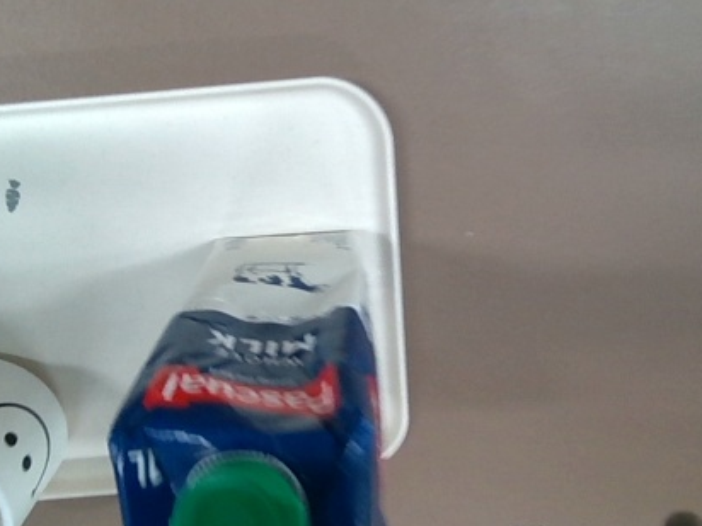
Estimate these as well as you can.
Prompt: What's the z-distance of the tray at pixel <157, 215> from the camera? (Unit: millimetres)
Response: The depth is 340 millimetres.

Prompt: Depth of the blue milk at pixel <259, 470> from the viewer? (Unit: millimetres)
Response: It's roughly 149 millimetres from the lens.

Prompt: What depth does the camera see the spot at <651, 429> at? (Unit: millimetres)
Response: Looks like 394 millimetres.

